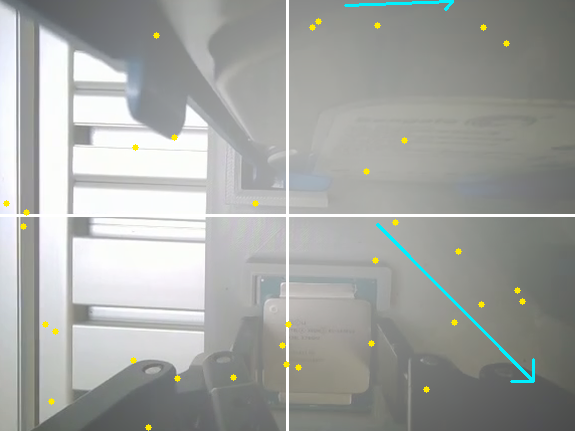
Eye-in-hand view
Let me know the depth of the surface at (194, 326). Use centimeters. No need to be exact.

17 cm

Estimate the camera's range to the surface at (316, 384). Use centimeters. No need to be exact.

15 cm

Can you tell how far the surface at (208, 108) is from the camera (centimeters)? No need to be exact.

6 cm

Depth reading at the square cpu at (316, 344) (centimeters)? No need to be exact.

15 cm

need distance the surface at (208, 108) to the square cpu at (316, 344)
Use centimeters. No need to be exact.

11 cm

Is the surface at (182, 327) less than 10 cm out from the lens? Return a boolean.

false

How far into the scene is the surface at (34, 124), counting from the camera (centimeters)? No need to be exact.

17 cm

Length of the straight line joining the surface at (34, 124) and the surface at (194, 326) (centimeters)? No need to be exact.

11 cm

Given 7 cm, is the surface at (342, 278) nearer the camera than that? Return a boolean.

false

